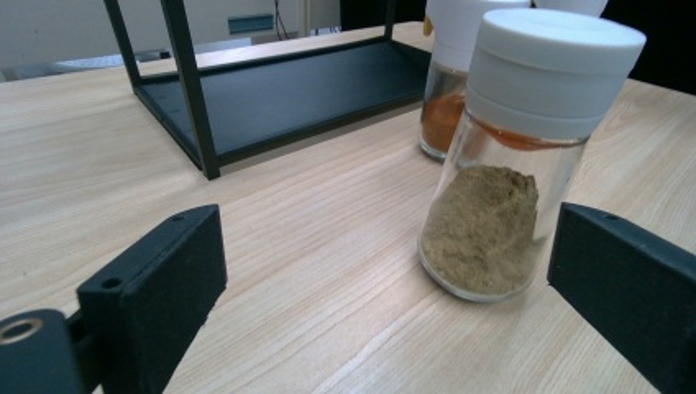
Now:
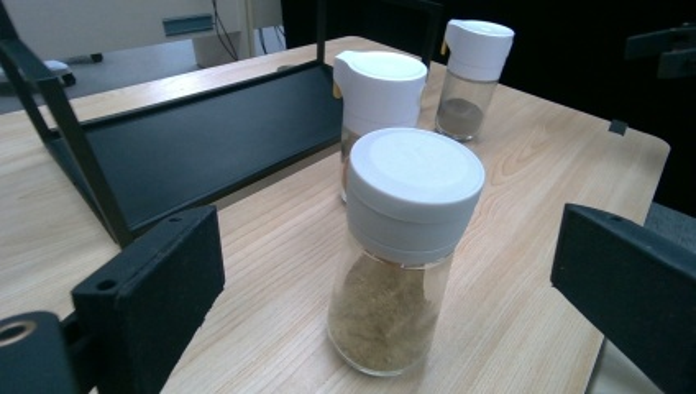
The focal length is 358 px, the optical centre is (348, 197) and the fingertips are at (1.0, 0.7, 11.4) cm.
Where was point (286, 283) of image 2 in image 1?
[368, 214]
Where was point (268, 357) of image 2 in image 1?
[354, 276]
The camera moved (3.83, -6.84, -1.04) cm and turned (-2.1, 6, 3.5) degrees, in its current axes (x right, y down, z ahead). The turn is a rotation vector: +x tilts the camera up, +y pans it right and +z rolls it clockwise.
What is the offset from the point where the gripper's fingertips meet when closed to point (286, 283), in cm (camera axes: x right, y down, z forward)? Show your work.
Match in image 1: (368, 214)
Lens distortion: small
With the camera's turn undone = (368, 214) rotated by (2.1, -6, -3.5) degrees = (331, 201)
Shift in y = 201 − 283 = -82 px
Pixels from centre = 201 − 197 = 4 px
Depth = (focal length × move down − pixels from centre × move ahead) / shift = (358 × (-6.84) − 4 × (-1.04)) / (-82) = (-2448.72 − (-4.16)) / (-82) = -2444.56 / (-82) = 29.8 cm
Right of the camera = (x − centre x) × depth / focal length = (286 − 348) × 29.8 / 358 = -5.2 cm
Down from the camera = (y − centre y) × depth / focal length = (283 − 197) × 29.8 / 358 = 7.2 cm
Offset = (right, down, depth) − fingertips = (-5.2, 7.2, 29.8) − (1.0, 0.7, 11.4) = (-6.2, 6.5, 18.4) cm
Would closing now pinch that exact spot? no
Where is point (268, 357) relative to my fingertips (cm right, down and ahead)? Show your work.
Match in image 1: (354, 276)
Lens distortion: small
With the camera's turn undone = (354, 276) rotated by (2.1, -6, -3.5) degrees = (321, 263)
Shift in y = 263 − 357 = -94 px
Pixels from centre = 263 − 197 = 66 px
Depth = (focal length × move down − pixels from centre × move ahead) / shift = (358 × (-6.84) − 66 × (-1.04)) / (-94) = (-2448.72 − (-68.64)) / (-94) = -2380.08 / (-94) = 25.3 cm
Right of the camera = (x − centre x) × depth / focal length = (268 − 348) × 25.3 / 358 = -5.7 cm
Down from the camera = (y − centre y) × depth / focal length = (357 − 197) × 25.3 / 358 = 11.3 cm
Offset = (right, down, depth) − fingertips = (-5.7, 11.3, 25.3) − (1.0, 0.7, 11.4) = (-6.7, 10.6, 13.9) cm
Would closing now pinch that exact spot? no
